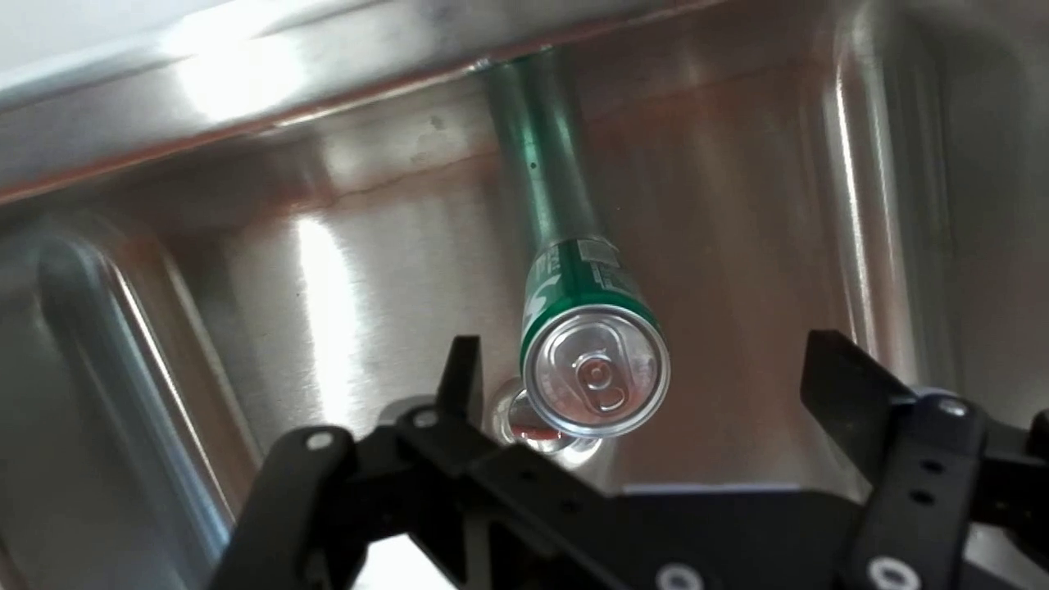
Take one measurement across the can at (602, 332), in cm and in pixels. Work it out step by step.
Actual size ≈ 5.1 cm
Edge pixels: (521, 362), (653, 315)
Size in pixels = √((653 - 521)² + (362 - 315)²) = 140 px
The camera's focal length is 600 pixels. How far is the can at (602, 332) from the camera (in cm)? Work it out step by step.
Depth = focal length · actual size / size in pixels = 600 · 5.1 / 140 = 21.9 cm
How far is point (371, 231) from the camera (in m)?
0.30
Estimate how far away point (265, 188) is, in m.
0.29
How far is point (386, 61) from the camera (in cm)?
17.4
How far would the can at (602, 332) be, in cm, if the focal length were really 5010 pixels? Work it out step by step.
Depth = focal length · actual size / size in pixels = 5010 · 5.1 / 140 = 182.5 cm
